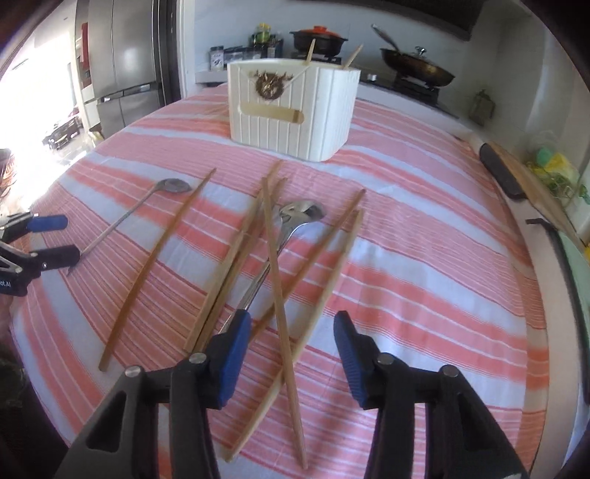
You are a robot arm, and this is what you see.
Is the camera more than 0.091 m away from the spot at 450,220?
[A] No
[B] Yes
[B] Yes
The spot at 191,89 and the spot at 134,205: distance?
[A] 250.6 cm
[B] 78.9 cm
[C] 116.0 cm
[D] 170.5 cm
[B] 78.9 cm
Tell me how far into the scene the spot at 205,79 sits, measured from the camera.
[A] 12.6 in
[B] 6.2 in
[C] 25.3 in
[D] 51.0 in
[C] 25.3 in
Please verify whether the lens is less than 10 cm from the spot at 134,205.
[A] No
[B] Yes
[A] No
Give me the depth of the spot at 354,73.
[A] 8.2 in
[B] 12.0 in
[A] 8.2 in
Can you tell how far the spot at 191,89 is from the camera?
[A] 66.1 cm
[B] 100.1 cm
[A] 66.1 cm
